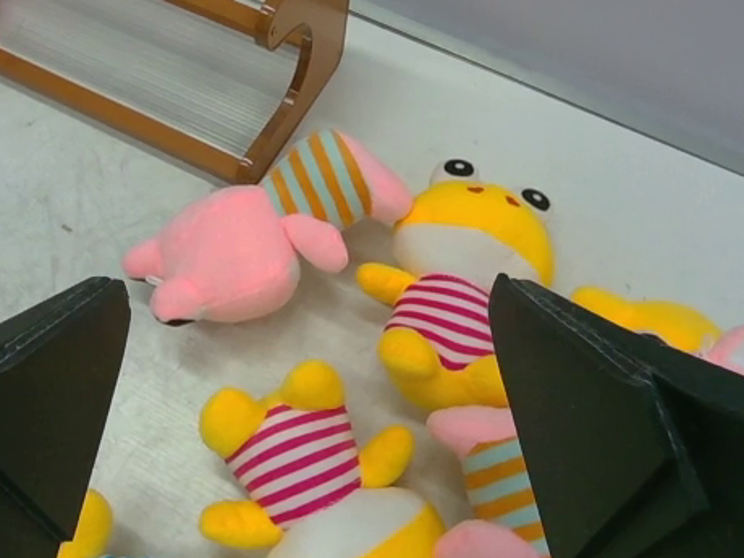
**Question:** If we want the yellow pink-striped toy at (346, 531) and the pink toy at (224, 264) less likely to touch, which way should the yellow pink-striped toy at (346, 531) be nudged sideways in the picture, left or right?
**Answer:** right

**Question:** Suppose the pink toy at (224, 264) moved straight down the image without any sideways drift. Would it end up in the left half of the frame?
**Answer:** yes

